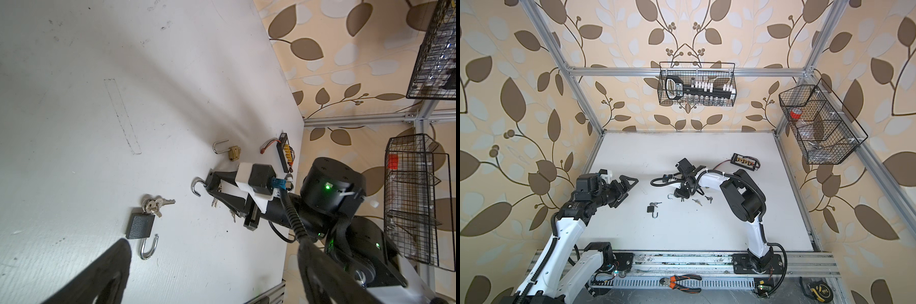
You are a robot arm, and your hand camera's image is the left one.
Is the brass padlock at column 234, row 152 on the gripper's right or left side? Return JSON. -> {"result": "right"}
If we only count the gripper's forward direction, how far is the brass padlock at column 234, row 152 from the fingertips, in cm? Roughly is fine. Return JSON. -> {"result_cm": 28}
